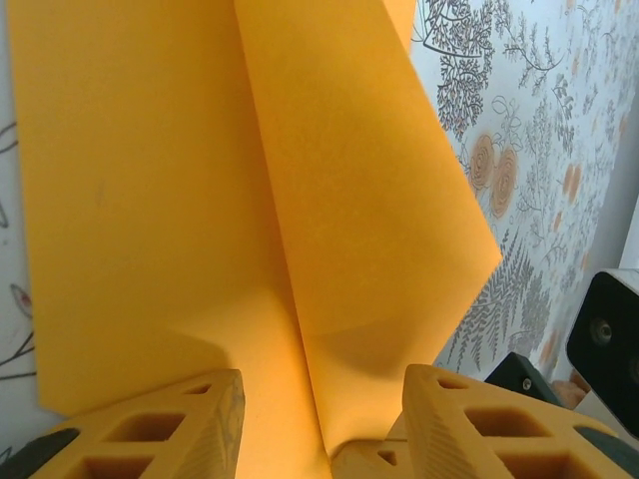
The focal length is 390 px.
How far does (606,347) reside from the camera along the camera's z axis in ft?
0.423

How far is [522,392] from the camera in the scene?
0.167 m

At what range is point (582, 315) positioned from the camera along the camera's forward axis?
0.136 m

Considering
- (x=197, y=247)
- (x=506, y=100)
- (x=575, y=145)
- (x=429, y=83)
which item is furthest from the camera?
(x=575, y=145)

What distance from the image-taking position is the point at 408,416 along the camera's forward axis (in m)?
0.090

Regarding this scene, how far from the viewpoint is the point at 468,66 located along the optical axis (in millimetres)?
159

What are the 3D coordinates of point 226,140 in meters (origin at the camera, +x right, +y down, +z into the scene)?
(-0.019, -0.021, 0.083)

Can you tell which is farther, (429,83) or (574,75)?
(574,75)

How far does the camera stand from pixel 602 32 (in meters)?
0.326

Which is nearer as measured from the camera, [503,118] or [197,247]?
[197,247]

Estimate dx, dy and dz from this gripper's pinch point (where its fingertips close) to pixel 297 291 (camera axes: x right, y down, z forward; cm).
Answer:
(-0.7, -2.2, 0.7)

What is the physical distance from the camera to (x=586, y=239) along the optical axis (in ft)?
1.719

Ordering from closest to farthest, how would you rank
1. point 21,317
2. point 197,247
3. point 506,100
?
point 21,317, point 197,247, point 506,100

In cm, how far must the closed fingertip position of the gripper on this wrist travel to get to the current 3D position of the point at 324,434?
4.3

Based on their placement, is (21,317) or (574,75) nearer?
(21,317)

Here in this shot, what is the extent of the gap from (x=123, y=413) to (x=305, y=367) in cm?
6.0

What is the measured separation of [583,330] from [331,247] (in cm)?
10.6

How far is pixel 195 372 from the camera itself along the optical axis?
0.294ft

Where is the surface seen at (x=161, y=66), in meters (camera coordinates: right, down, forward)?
(-0.028, -0.031, 0.070)

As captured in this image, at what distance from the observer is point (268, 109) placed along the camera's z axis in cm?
7.7

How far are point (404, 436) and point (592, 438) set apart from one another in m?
0.083

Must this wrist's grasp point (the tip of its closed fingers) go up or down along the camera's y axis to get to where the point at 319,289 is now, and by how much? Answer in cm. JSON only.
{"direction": "up", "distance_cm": 2.3}

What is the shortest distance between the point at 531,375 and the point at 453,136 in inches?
4.25

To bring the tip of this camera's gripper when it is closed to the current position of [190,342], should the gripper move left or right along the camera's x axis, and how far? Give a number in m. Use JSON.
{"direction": "left", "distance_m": 0.030}

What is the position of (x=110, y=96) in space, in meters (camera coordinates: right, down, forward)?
(-0.034, -0.024, 0.065)

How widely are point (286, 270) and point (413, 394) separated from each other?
0.044 metres
